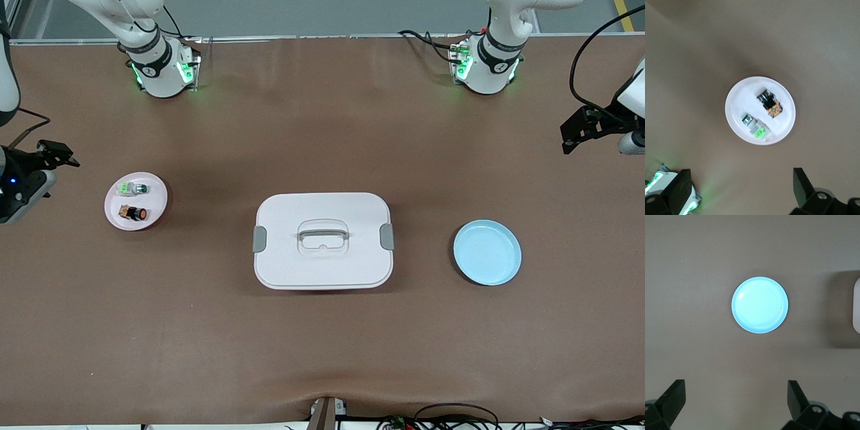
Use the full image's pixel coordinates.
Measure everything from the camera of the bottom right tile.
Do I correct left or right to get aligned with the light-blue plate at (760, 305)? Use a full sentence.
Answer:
Measured against the claw, the light-blue plate at (760, 305) lies right.
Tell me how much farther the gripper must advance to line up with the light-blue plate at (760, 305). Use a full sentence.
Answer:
The remaining forward travel before the fingers are even with the light-blue plate at (760, 305) is 0.430 m.
